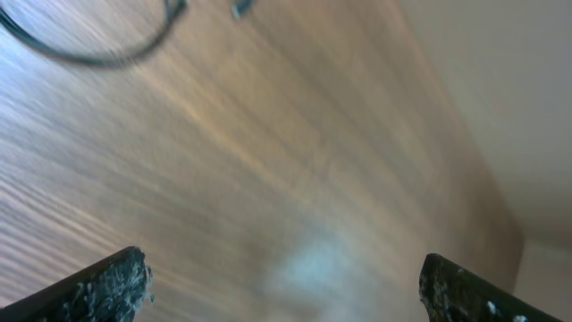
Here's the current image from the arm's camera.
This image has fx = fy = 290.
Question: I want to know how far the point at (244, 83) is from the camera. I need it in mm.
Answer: Around 330mm.

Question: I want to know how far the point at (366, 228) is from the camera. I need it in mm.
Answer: Around 470mm.

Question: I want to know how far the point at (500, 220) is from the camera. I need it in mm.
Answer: Around 818mm.

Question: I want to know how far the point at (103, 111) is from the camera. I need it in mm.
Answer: Around 251mm.

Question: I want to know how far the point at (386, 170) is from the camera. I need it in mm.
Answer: Around 494mm.

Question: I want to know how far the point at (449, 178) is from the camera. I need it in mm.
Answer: Around 629mm.

